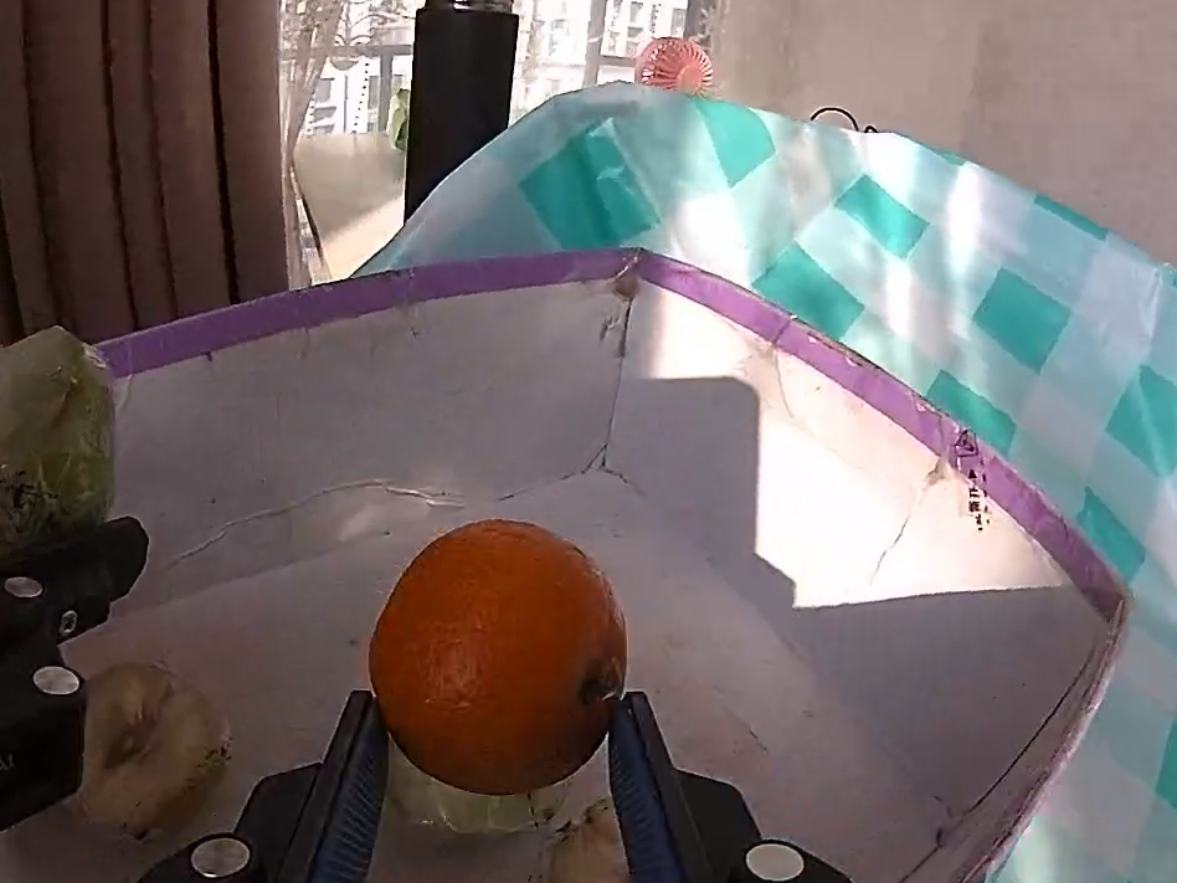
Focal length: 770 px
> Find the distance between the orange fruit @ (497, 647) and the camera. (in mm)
106 millimetres.
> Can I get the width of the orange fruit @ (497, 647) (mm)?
38 millimetres.
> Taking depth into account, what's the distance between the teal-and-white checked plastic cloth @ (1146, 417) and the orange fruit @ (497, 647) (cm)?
47.5 centimetres.
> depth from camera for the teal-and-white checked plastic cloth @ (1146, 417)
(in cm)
34.5 centimetres.
